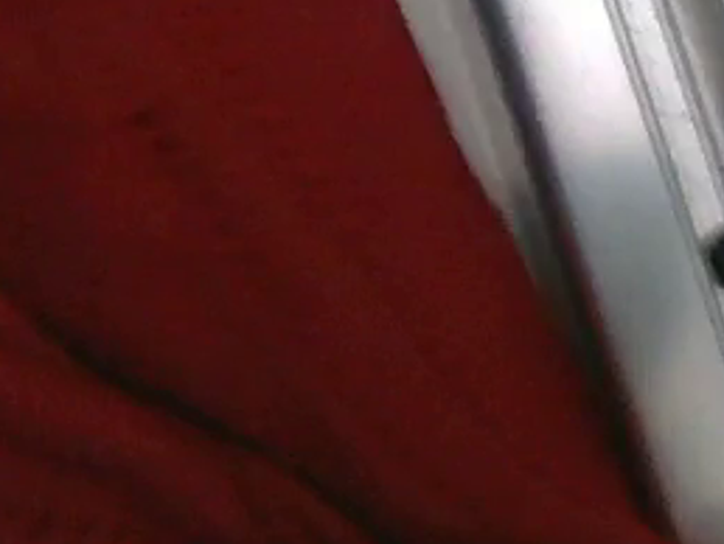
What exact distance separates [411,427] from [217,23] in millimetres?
37

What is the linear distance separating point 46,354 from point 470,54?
1.72 inches

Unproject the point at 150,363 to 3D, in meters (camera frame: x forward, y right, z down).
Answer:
(0.094, -0.017, 0.008)

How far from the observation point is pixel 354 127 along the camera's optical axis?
0.09 m

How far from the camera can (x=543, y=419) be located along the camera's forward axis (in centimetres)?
8.7

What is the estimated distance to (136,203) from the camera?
93mm

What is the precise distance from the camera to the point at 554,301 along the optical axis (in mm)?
89

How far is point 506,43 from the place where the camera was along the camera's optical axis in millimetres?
88

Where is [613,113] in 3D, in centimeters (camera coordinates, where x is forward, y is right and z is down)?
(8.6, 2.0, -1.3)

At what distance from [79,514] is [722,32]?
0.07 m

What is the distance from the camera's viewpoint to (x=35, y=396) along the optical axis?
0.312 ft

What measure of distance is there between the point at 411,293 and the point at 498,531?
2.0 cm

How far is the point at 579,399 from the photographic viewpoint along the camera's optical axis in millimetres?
88

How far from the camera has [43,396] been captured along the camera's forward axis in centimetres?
9.5

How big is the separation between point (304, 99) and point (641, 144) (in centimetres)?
2.8

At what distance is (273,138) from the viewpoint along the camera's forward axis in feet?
0.30

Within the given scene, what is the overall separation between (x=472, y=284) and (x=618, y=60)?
0.071ft

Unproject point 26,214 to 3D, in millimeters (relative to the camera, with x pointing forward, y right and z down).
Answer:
(96, -28, -5)
